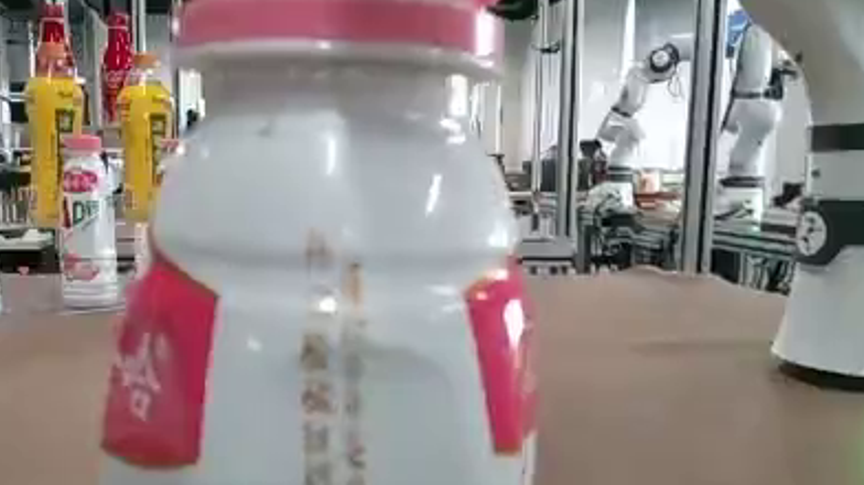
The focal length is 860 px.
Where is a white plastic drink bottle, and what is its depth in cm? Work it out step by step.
Pixel: (320, 424)
Edges: (122, 330), (527, 352)
Size in the image = √((527 - 122)² + (352 - 330)²) = 406 px
True size ≈ 4.9 cm
Distance from the camera = focal length × true size / size in the image = 860 × 4.9 / 406 = 10.4 cm
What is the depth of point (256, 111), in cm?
10.1
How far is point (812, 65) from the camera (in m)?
0.672
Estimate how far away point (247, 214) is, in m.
0.097
